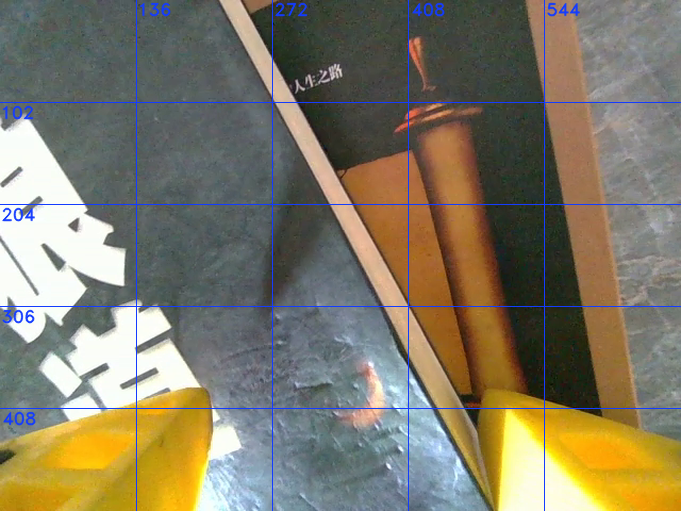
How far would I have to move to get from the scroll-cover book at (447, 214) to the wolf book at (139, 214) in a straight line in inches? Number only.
2.6
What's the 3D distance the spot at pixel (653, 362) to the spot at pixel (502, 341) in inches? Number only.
1.6
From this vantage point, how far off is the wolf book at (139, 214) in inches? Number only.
3.6
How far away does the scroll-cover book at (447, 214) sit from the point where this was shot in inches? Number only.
3.4
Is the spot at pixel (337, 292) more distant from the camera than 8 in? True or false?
False
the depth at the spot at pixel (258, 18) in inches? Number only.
3.5
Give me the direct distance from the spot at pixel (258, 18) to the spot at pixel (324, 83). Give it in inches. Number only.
0.8
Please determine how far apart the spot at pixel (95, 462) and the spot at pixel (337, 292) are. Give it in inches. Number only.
2.1
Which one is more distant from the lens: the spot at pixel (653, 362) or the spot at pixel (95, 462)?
spot at pixel (653, 362)
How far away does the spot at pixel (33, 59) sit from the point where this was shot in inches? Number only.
3.6
